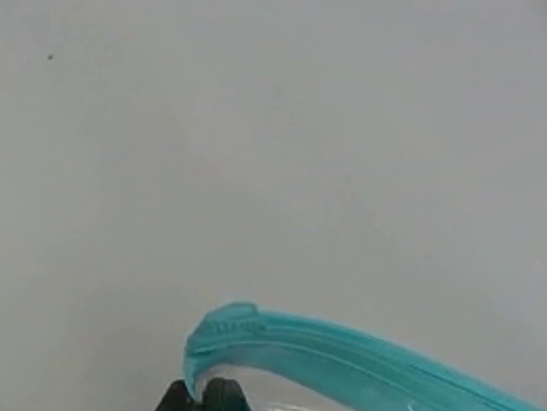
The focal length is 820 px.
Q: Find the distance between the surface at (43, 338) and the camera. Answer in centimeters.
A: About 38.4 centimeters.
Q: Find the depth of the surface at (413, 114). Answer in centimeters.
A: About 57.3 centimeters.
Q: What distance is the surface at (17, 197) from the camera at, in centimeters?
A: About 41.6 centimeters.
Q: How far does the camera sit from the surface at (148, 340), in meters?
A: About 0.407 meters.
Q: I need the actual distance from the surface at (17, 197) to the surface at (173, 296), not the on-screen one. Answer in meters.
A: About 0.095 meters.
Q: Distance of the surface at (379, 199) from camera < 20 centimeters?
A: No.
